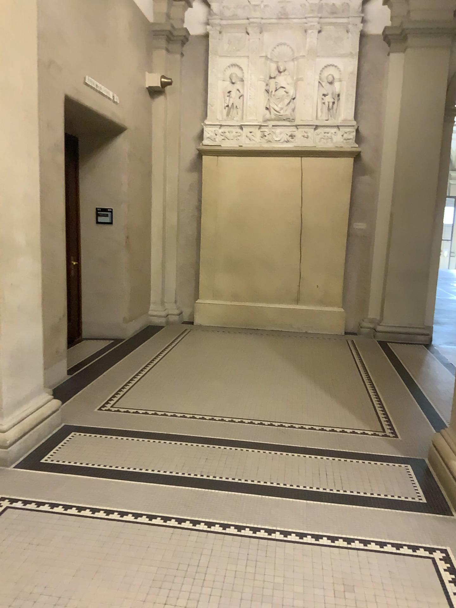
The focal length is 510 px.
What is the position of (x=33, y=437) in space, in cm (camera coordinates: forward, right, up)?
(351, -134, -97)

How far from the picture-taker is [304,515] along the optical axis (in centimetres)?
277

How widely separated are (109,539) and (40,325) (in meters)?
1.93

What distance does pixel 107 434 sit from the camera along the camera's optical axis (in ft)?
12.2

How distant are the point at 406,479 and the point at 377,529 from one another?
663 mm

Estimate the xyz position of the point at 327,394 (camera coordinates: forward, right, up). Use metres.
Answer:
(4.76, 0.95, -0.91)

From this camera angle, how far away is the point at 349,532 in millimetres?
2615

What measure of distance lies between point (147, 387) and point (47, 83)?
8.91 feet

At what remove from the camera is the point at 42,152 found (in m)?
4.22

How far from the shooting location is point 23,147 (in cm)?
323

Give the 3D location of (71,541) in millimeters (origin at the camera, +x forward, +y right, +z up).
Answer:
(2492, -767, -1202)

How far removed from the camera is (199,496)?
2.94 metres

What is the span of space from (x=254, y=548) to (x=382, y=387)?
2.89 metres

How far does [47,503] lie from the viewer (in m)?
2.81

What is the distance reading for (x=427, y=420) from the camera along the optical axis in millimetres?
4203

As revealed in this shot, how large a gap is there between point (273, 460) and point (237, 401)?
1.16 meters

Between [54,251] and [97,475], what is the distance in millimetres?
2202

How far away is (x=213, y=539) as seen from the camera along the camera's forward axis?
2525 mm
